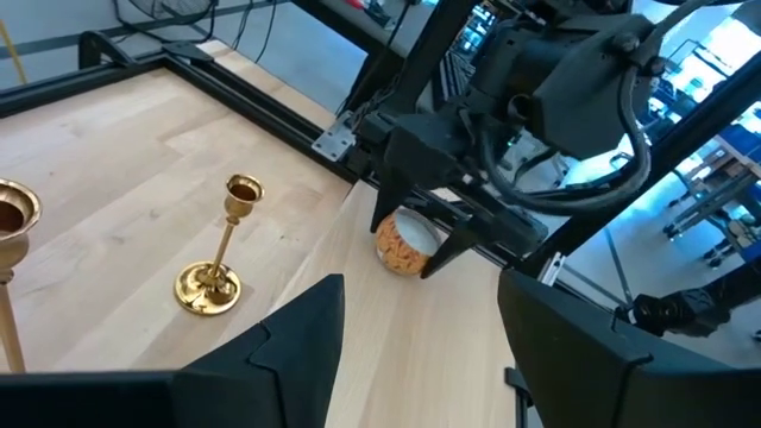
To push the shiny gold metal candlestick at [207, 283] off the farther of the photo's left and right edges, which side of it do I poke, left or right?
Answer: left
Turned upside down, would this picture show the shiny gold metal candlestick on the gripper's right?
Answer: yes
